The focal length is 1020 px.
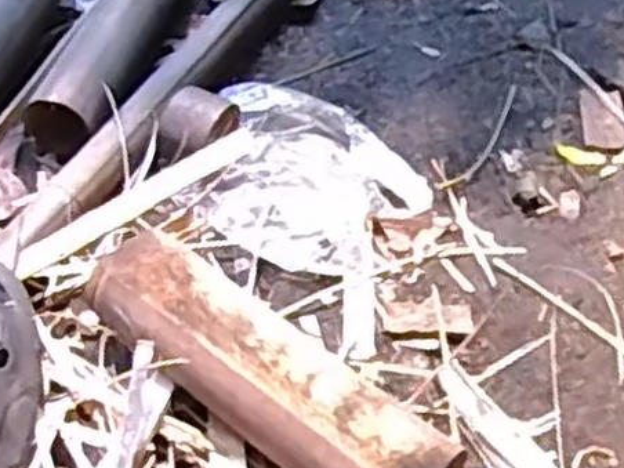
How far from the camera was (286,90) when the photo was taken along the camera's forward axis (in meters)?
0.941

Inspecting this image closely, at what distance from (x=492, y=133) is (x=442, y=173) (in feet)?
0.233

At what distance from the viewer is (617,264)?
2.839 feet

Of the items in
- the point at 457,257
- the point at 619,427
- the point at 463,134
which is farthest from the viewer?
the point at 463,134

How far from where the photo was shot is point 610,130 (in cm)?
96.3

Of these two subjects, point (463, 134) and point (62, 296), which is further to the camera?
point (463, 134)

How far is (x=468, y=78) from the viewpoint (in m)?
1.007

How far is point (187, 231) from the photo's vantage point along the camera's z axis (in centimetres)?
84.4

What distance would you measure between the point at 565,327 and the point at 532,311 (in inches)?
1.09

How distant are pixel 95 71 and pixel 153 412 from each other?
33.1cm

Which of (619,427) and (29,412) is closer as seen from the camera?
(29,412)

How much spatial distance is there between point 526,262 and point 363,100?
0.230 metres

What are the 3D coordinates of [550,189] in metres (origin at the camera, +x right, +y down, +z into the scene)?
(0.206, -0.038, 0.925)

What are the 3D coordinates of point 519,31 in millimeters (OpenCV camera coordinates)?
(203, -200, 1049)

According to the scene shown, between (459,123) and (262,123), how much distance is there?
7.32 inches

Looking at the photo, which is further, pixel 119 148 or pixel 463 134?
pixel 463 134

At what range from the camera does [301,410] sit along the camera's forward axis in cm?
66.8

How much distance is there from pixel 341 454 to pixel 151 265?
20.5 centimetres

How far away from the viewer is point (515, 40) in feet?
3.407

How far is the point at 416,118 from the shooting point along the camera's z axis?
970 millimetres

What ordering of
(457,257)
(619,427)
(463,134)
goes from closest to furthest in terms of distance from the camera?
(619,427) < (457,257) < (463,134)

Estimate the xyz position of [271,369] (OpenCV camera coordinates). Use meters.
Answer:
(-0.028, 0.091, 0.688)

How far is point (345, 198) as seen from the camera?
892 millimetres
